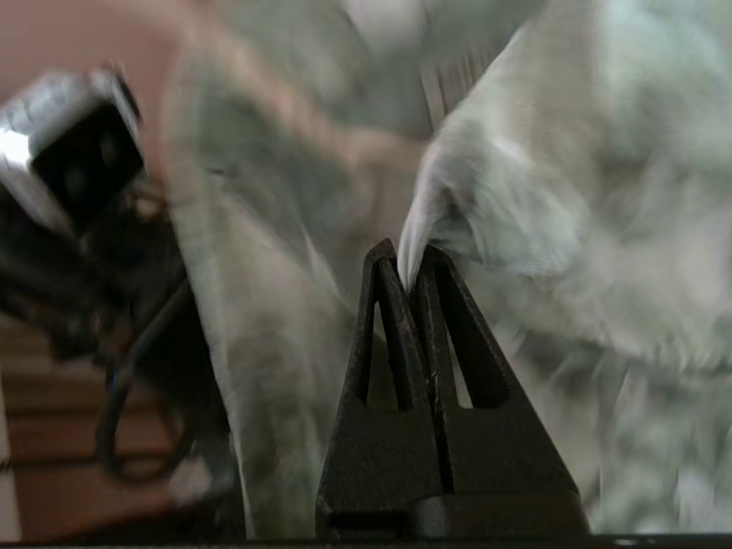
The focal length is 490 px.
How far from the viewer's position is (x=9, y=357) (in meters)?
1.581

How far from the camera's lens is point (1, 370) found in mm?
1553

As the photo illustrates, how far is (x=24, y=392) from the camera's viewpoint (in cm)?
164.1

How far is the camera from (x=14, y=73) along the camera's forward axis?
4.208 ft

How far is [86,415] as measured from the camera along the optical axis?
1.786 m

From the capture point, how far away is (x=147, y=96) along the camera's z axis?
1448mm
